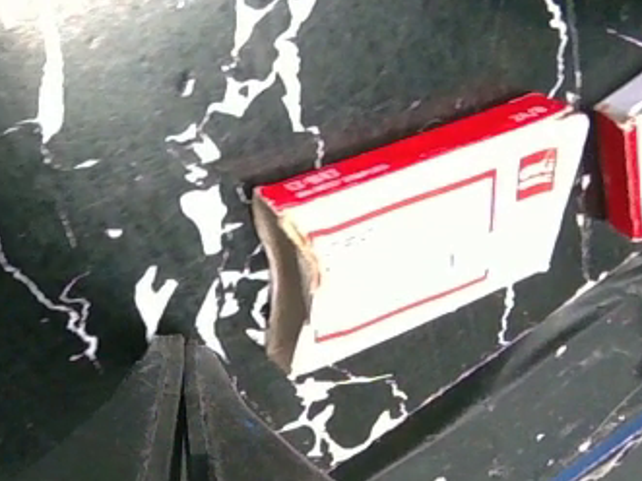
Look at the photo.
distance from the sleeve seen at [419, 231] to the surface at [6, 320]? 7.9 centimeters
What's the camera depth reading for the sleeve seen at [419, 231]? 15.2 centimeters
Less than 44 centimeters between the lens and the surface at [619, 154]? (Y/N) Y
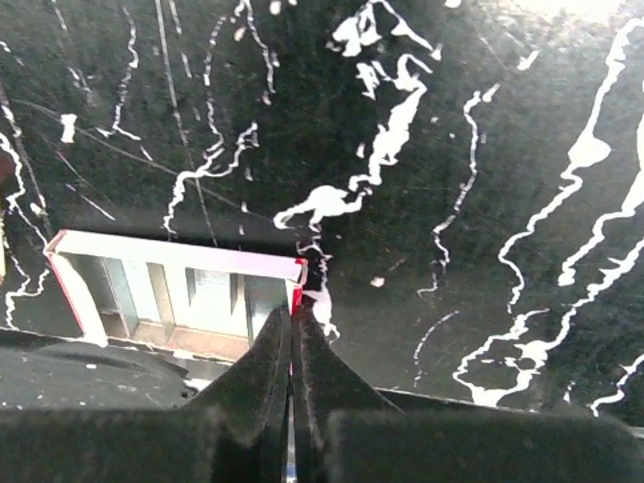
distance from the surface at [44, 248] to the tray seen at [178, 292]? 4.2 centimeters
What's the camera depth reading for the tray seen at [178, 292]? 14.7 centimeters
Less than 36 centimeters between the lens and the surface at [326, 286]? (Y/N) Y
